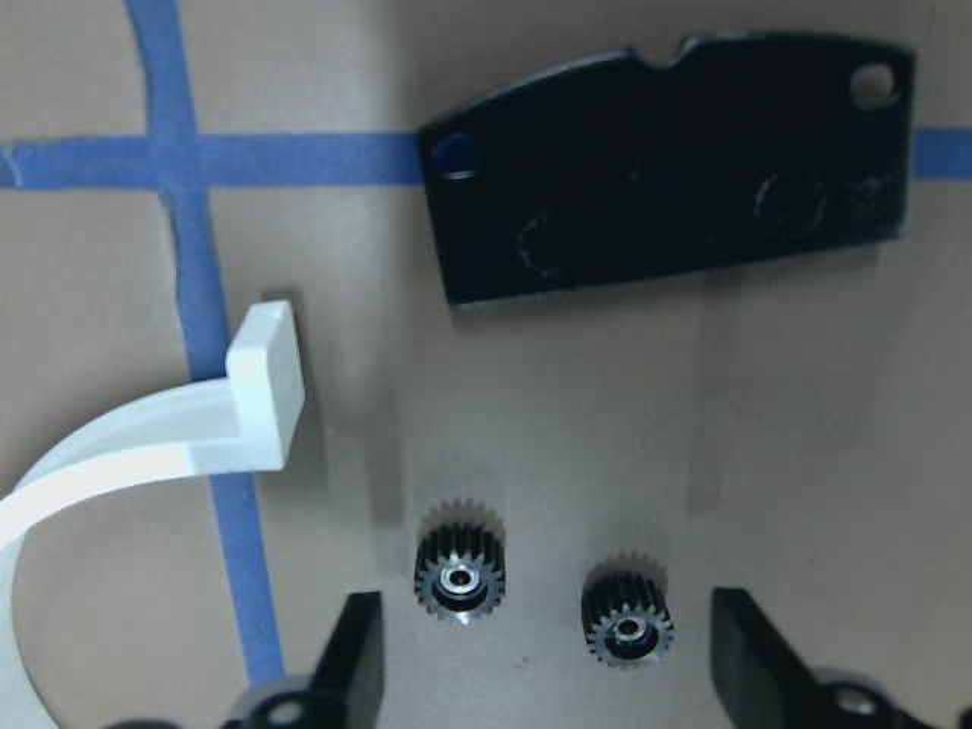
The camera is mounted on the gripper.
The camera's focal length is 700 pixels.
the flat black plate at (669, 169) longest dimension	0.09m.
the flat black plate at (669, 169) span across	0.04m.
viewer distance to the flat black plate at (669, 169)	0.13m.
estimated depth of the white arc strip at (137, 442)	0.14m.
